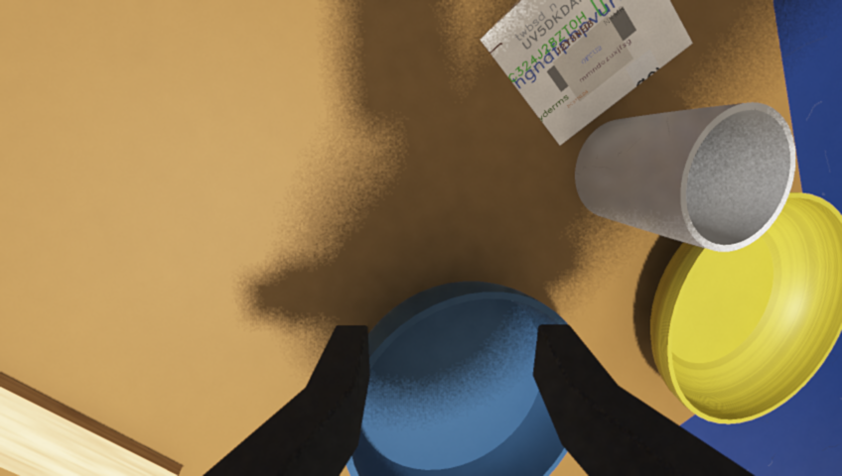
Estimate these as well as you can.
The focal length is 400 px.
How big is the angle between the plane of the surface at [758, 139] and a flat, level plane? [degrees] 89°
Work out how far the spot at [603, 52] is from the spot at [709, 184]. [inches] 3 inches
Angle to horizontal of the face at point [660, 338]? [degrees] 82°
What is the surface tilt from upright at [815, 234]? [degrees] 31°
